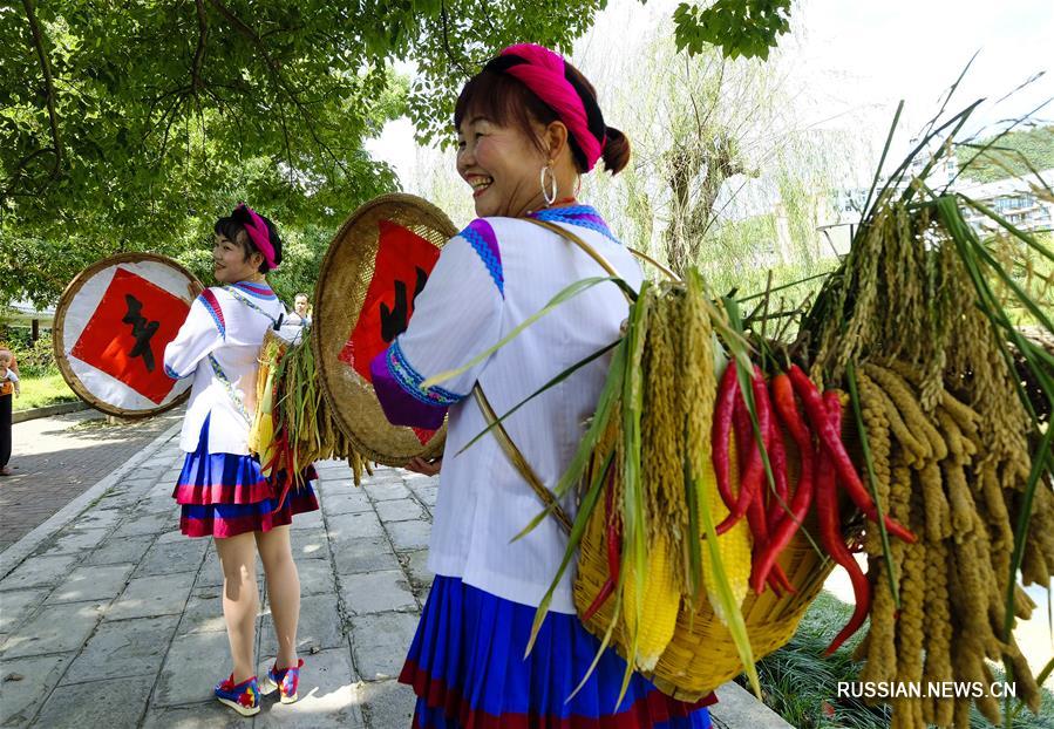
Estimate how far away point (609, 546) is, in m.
0.98
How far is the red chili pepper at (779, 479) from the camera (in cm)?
93.9
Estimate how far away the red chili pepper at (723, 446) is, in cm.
92.7
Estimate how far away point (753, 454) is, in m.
0.93
